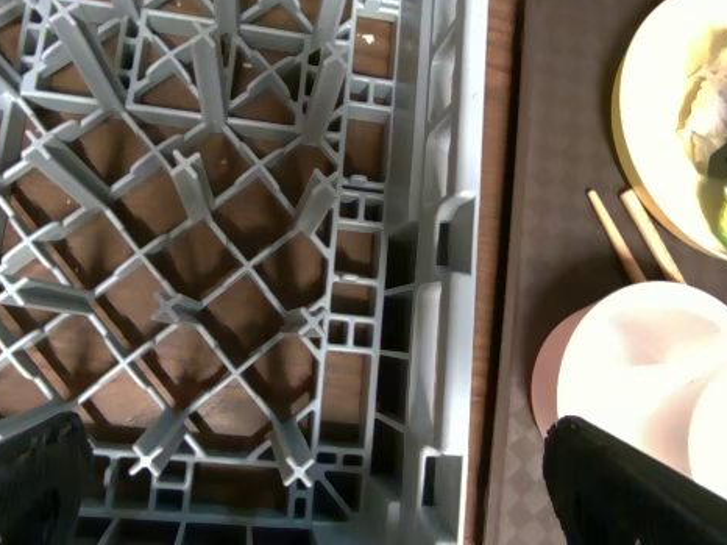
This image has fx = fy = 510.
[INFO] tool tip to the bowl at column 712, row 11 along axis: 28.9 centimetres
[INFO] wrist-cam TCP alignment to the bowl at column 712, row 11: 25.5 centimetres to the right, 7.6 centimetres up
